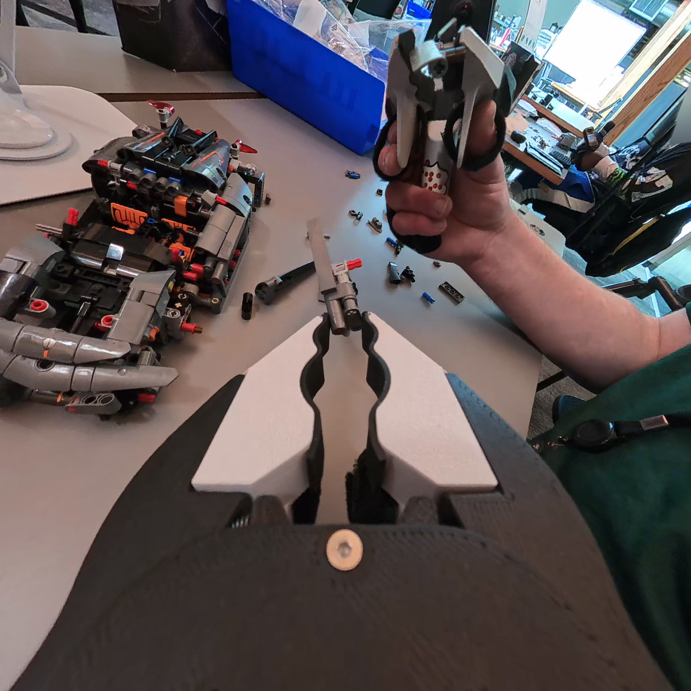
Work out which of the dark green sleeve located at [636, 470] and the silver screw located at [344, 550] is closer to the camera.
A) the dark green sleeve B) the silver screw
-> B) the silver screw
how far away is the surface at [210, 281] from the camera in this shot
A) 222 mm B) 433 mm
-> A) 222 mm
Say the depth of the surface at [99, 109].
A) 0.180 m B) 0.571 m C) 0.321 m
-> C) 0.321 m
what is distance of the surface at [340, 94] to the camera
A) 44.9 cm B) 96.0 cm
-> A) 44.9 cm
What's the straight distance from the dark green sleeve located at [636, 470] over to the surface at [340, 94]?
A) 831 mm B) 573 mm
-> B) 573 mm
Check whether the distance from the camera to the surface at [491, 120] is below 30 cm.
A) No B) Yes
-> B) Yes
